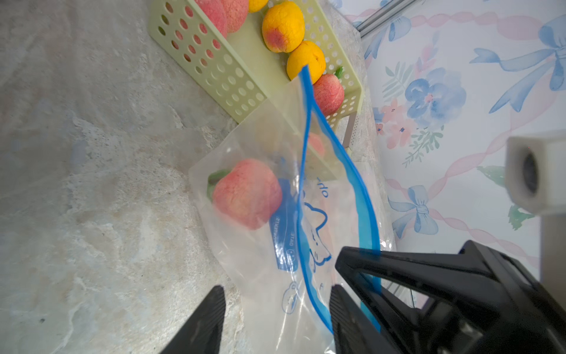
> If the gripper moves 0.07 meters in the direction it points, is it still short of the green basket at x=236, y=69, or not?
Yep
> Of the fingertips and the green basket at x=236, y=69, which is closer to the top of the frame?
The green basket at x=236, y=69
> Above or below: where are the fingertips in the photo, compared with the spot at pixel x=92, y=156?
Below
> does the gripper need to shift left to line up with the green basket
Yep
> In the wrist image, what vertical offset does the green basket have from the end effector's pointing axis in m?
up 0.091
